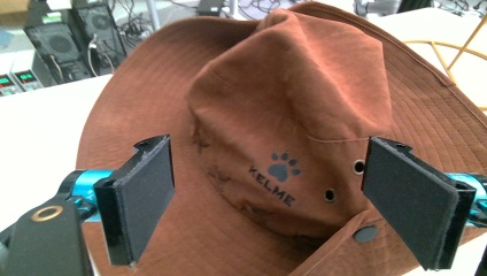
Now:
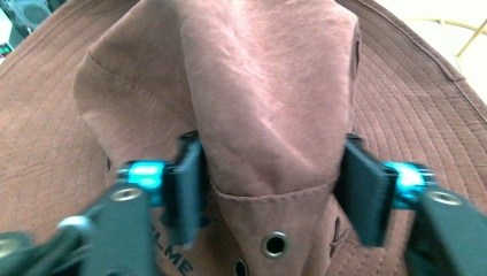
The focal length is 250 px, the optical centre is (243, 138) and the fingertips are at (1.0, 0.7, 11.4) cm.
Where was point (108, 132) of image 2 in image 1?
[219, 120]
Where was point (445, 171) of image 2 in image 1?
[447, 150]
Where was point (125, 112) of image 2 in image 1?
[227, 107]
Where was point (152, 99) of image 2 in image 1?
[247, 98]
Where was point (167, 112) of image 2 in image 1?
[258, 106]
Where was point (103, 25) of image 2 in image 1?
[174, 51]
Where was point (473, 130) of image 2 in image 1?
[465, 120]
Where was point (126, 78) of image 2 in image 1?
[231, 84]
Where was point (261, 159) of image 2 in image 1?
[349, 120]
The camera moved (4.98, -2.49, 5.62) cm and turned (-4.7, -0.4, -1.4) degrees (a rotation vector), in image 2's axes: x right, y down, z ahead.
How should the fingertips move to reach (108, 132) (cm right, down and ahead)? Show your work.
Same point in image 1: (219, 120)
Lens distortion: small
Without the rotation = (219, 120) rotated by (4.7, 0.4, 1.4) degrees = (221, 99)
Shift in x = 221 − 108 = 113 px
Pixels from centre = 221 − 243 = -22 px
Depth = (focal length × move right − pixels from centre × move ahead) ÷ shift = (250 × 4.98 − (-22) × 5.62) ÷ 113 = (1245 − (-123.64)) ÷ 113 = 1368.64 ÷ 113 = 12.1 cm
Right of the camera = (x − centre x) × depth ÷ focal length = (108 − 243) × 12.1 ÷ 250 = -6.5 cm
Down from the camera = (y − centre y) × depth ÷ focal length = (132 − 138) × 12.1 ÷ 250 = -0.3 cm
From the fingertips = (right, down, depth) − fingertips = (-6.5, -0.3, 12.1) − (1.0, 0.7, 11.4) = (-7.5, -1.0, 0.7) cm
Between the fingers? no
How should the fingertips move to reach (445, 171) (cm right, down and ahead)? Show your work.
Same point in image 1: (447, 150)
Lens distortion: small
Without the rotation = (447, 150) rotated by (4.7, 0.4, 1.4) degrees = (450, 135)
Shift in y = 135 − 171 = -36 px
Pixels from centre = 135 − 138 = -3 px
Depth = (focal length × move down − pixels from centre × move ahead) ÷ shift = (250 × (-2.49) − (-3) × 5.62) ÷ (-36) = (-622.5 − (-16.86)) ÷ (-36) = -605.64 ÷ (-36) = 16.8 cm
Right of the camera ≈ 13.7 cm
Down from the camera ≈ 2.3 cm
From the fingertips = (right, down, depth) − fingertips = (13.7, 2.3, 16.8) − (1.0, 0.7, 11.4) = (12.7, 1.6, 5.4) cm
Between the fingers? no
